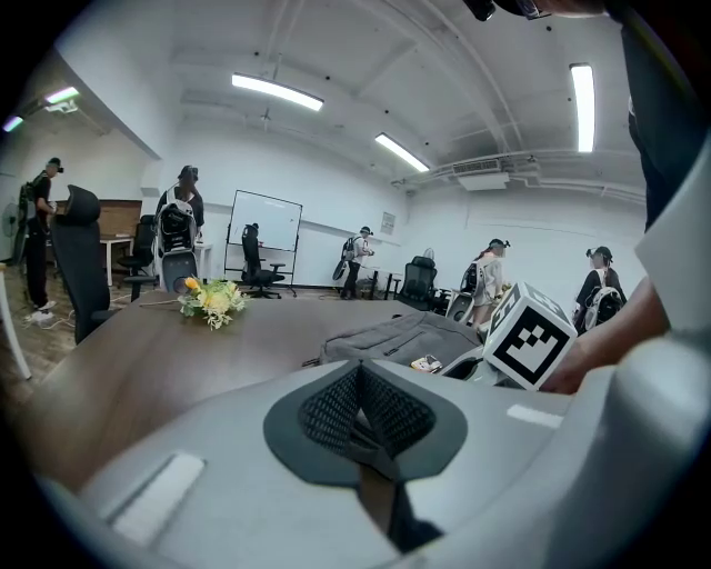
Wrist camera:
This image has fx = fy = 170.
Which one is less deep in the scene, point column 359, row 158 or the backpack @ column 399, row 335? The backpack @ column 399, row 335
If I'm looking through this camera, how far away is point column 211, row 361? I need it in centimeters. 23.4 cm
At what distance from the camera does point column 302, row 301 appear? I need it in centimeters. 66.8 cm
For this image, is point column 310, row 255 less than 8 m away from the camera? Yes
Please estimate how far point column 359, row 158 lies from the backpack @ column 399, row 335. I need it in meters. 3.937 m
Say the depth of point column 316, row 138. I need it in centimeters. 260.7 cm
